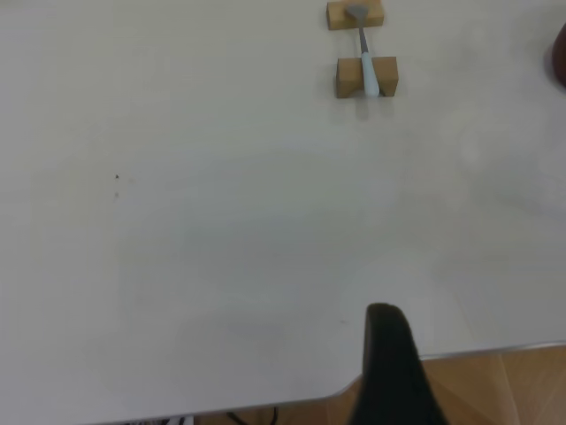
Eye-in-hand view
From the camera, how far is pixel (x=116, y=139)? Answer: Maybe 56.5 centimetres.
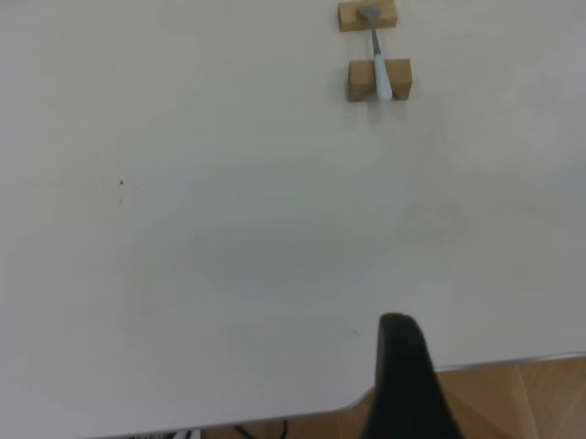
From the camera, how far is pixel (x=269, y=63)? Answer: Maybe 60.5 centimetres.
